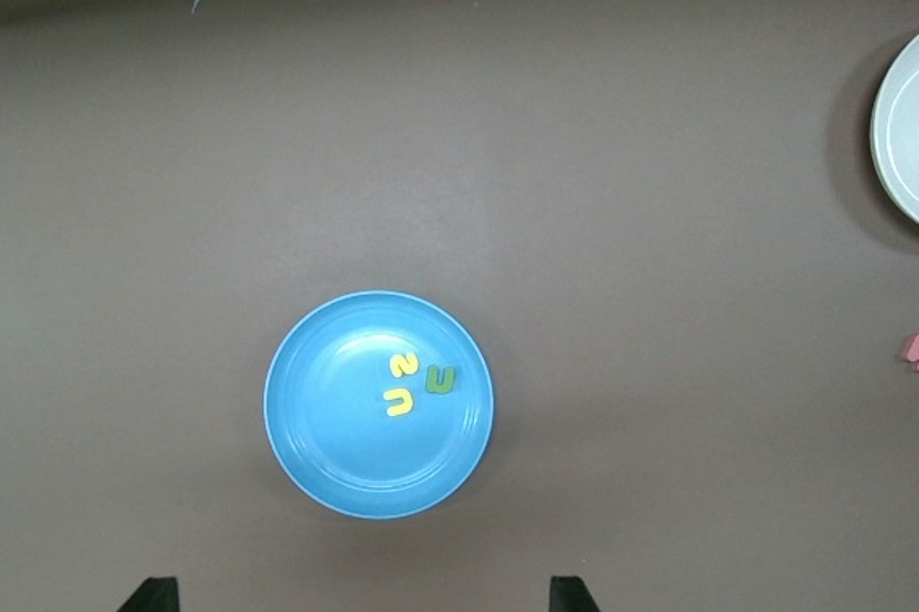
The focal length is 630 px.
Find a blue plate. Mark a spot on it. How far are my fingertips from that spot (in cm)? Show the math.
Where the fingertips would meet: at (366, 590), depth ≈ 16.4 cm
Blue plate: at (377, 387), depth ≈ 55.8 cm
Ahead = object depth − fingertip depth = 55.8 − 16.4 = 39.4 cm
Right of the fingertips ≈ -1.5 cm
Down from the fingertips ≈ -3.2 cm
Straight-line distance = √(ahead² + right² + down²) = √(39.4² + (-1.5)² + (-3.2)²) = 39.6 cm
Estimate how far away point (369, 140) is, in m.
0.551
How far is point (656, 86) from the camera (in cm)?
54.7
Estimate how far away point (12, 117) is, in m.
0.553
